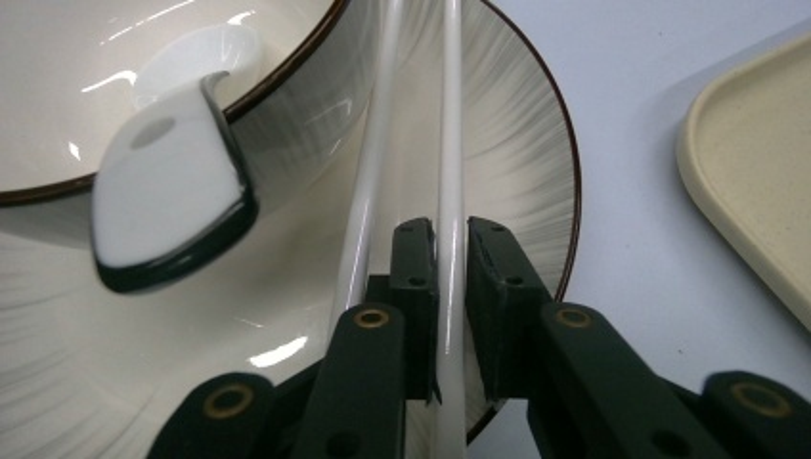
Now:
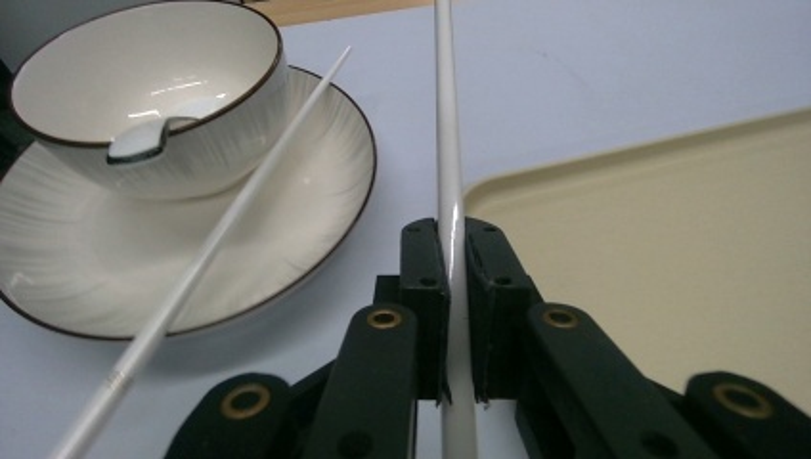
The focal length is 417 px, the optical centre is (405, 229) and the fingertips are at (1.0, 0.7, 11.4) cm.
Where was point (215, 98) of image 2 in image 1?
[226, 25]
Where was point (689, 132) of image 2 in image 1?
out of view
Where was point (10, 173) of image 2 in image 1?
out of view
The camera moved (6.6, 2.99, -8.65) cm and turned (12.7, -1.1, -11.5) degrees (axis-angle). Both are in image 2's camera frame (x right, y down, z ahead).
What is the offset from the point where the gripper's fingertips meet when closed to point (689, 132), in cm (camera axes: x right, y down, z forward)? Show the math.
In image 1: out of view, so can't triangulate
Estimated depth ≈ 24.5 cm
Right of the camera ≈ 16.9 cm
Down from the camera ≈ -5.8 cm
Offset = (right, down, depth) − fingertips = (16.9, -5.8, 24.5) − (1.0, 0.7, 11.4) = (15.9, -6.5, 13.1) cm
Between the fingers? no
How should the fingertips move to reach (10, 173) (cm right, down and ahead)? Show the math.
In image 1: out of view, so can't triangulate
Estimated depth ≈ 20.4 cm
Right of the camera ≈ -19.6 cm
Down from the camera ≈ -2.8 cm
Offset = (right, down, depth) − fingertips = (-19.6, -2.8, 20.4) − (1.0, 0.7, 11.4) = (-20.6, -3.5, 9.0) cm
Between the fingers? no
